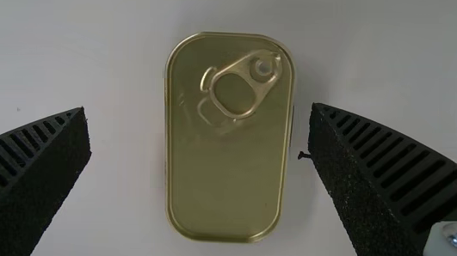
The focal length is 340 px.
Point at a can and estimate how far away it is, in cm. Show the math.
Pixel: (229, 81)
Edges: (166, 137), (289, 137)
Apparent span = 289 - 166 = 123 px
True span ~ 5.8 cm
Distance = focal length * true span / apparent span = 340 * 5.8 / 123 = 16.0 cm
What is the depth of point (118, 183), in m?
0.220
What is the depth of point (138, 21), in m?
0.194
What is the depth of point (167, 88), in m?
0.152
